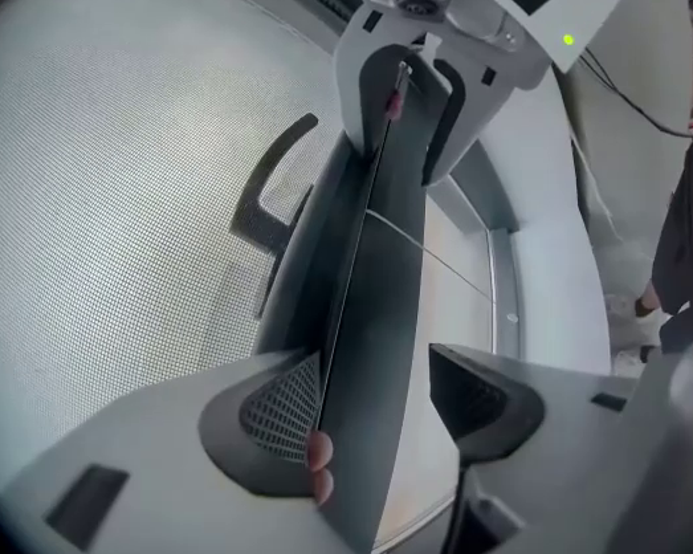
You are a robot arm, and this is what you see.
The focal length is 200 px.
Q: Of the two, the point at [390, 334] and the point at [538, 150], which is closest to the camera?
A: the point at [390, 334]
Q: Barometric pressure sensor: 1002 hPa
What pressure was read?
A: The pressure reading was 1002 hPa.
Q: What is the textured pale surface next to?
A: It is to the left of the long dark strip.
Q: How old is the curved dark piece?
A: The photo can't show how old it is.
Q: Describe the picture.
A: A wide-angle view shows pale grey gripper parts around a long dark strip, with a light mesh-textured surface on the left and part of a person at the right edge.
